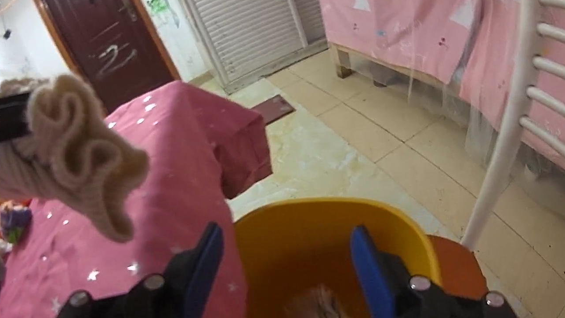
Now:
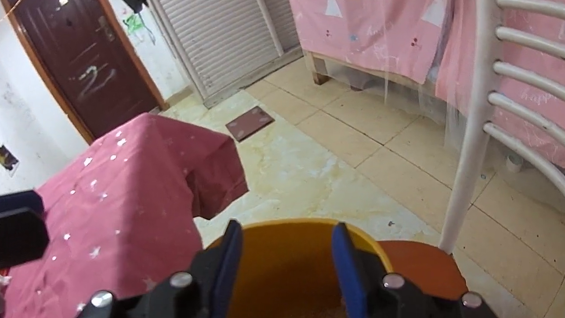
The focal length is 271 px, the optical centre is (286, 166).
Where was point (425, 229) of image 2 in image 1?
[441, 231]
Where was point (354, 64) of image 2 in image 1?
[380, 60]
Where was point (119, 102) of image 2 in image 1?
[138, 83]
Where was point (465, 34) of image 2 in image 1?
[492, 38]
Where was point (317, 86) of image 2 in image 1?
[341, 80]
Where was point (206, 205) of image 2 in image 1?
[228, 183]
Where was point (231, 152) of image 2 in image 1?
[259, 131]
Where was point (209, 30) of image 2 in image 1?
[235, 16]
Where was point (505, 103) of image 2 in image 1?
[543, 97]
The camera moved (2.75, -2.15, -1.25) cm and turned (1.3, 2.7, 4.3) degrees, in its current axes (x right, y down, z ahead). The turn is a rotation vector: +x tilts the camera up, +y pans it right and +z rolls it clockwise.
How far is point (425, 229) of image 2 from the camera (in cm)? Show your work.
Match in image 1: (441, 231)
Lens distortion: too large to triangulate
Estimated depth ≈ 85.3 cm
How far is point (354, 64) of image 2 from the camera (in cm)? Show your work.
Match in image 1: (380, 60)
Lens distortion: too large to triangulate
Estimated depth ≈ 129.3 cm
